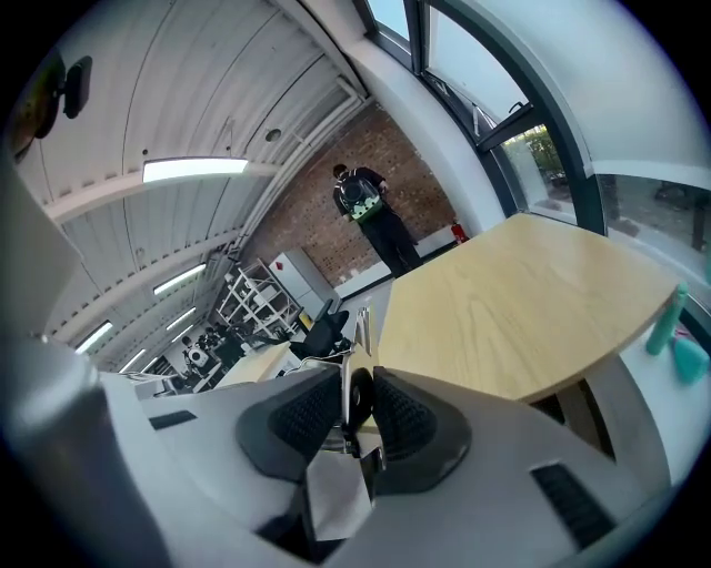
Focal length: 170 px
Is the distance from the camera to the spot at column 327, row 210 smaller than the distance from the camera to the spot at column 442, row 201? Write 1 for yes and 0 for no.
0

Compute the depth of the spot at column 280, row 219 in camera coordinates. (in metres) Use a full sentence.
From where the picture was taken, the spot at column 280, row 219 is about 3.15 m away.

How far off is the spot at column 228, row 362 from whoever took this picture in metres? Use a full sentence.
Looking through the camera, the spot at column 228, row 362 is about 3.24 m away.

I need the actual distance from the spot at column 280, row 219 to the spot at column 442, row 201, not the on-screen one. (in metres) Use a full sentence.
Going straight from the spot at column 280, row 219 to the spot at column 442, row 201 covers 3.01 m.

Report the point-to-point distance between the spot at column 327, row 210 and the spot at column 271, row 302. (in metres) Use a full sentence.
The real-world distance between the spot at column 327, row 210 and the spot at column 271, row 302 is approximately 2.58 m.

How far does the spot at column 313, row 156 lie from the point of view of this shot in metres? Use a full sentence.
The scene depth at the spot at column 313, row 156 is 2.45 m.

